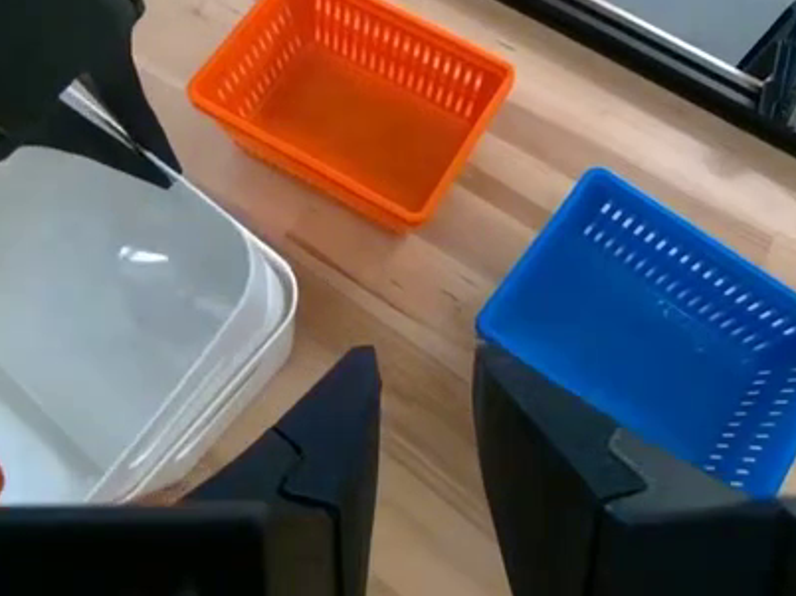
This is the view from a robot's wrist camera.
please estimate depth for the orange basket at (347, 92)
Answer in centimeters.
42.9 cm
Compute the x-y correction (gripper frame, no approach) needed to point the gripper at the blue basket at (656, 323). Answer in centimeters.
15.6 cm to the right; 10.7 cm down
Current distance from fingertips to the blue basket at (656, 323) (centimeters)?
30.7 cm
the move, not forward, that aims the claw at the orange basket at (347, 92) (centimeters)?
2.5 cm to the left; 1.3 cm up
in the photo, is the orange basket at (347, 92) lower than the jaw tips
no
